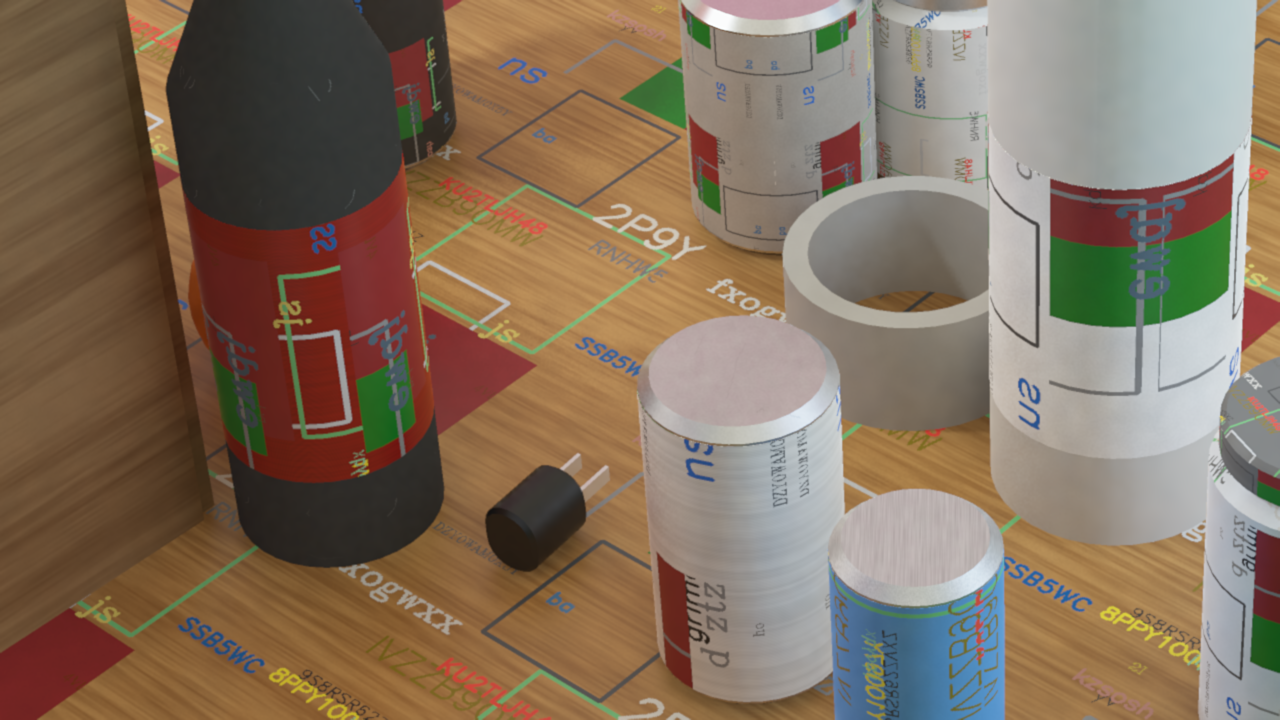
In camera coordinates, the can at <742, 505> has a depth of 1.20 m.
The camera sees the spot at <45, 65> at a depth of 1.21 m.
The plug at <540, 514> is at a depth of 1.31 m.
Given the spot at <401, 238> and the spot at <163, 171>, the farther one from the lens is the spot at <163, 171>.
